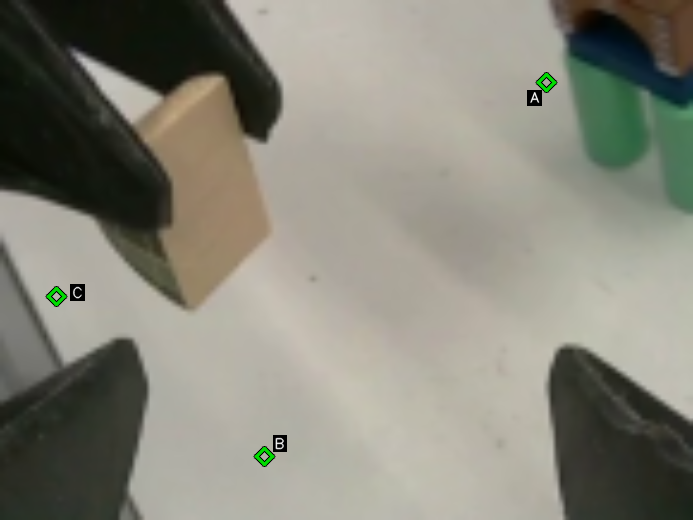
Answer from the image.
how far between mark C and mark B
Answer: Around 6.8 inches, point to point.
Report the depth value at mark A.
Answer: Roughly 17.5 inches.
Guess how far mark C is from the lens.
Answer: Its depth is about 19.3 inches.
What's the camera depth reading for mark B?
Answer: The depth is 15.1 inches.
